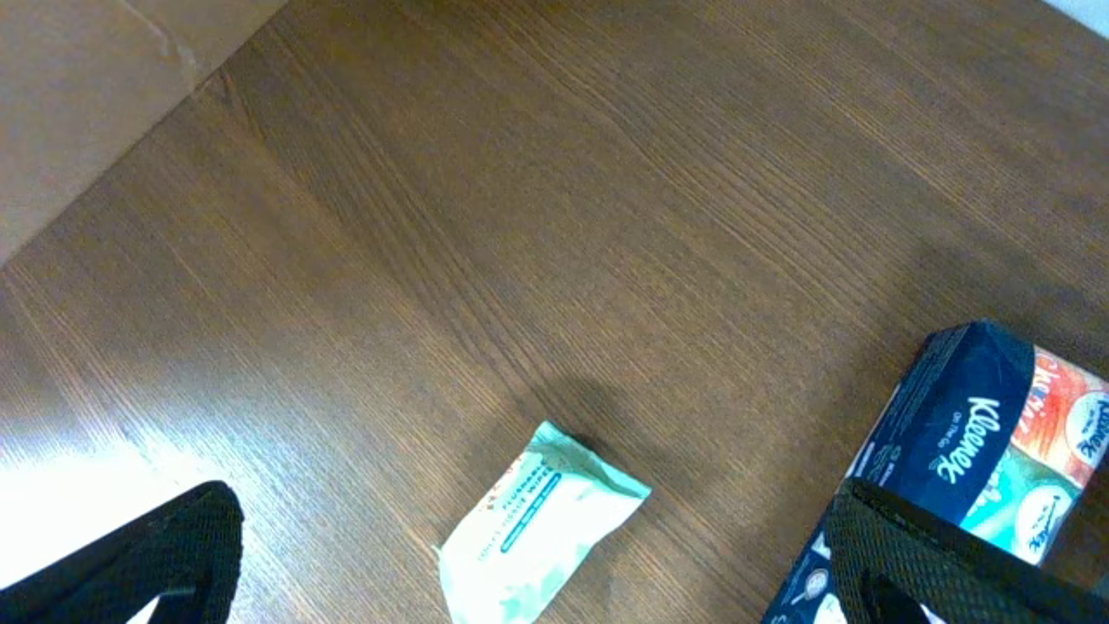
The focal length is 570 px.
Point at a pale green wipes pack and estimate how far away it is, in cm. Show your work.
Position in the image: (564, 496)
Edge pixels: (484, 498), (572, 571)
Size in the image = √((572 − 484)² + (571 − 498)²) = 114 px
Actual size ≈ 6.1 cm
Distance = focal length × actual size / size in the image = 570 × 6.1 / 114 = 30.5 cm
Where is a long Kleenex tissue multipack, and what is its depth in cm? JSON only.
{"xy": [983, 448], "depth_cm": 25.8}
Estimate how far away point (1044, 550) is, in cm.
24.8
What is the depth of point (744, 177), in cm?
36.0
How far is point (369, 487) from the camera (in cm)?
34.7
